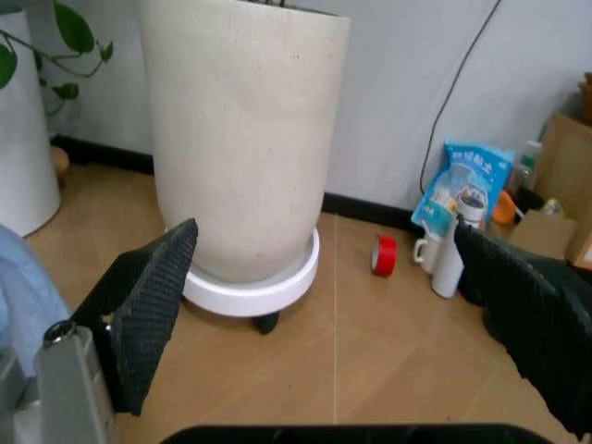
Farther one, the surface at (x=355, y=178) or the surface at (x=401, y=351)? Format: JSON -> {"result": "surface at (x=355, y=178)"}
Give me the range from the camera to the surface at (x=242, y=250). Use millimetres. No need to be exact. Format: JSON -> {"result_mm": 589}
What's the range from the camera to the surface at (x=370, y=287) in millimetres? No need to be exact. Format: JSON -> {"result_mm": 871}
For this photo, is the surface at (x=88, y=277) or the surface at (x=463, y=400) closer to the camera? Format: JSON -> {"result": "surface at (x=463, y=400)"}
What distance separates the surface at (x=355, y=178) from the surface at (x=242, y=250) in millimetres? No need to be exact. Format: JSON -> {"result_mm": 611}
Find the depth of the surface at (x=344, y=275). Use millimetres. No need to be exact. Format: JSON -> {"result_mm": 892}
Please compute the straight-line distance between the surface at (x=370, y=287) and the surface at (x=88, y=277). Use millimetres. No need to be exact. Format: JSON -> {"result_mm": 753}
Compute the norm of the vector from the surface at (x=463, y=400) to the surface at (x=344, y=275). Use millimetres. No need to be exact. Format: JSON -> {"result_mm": 373}
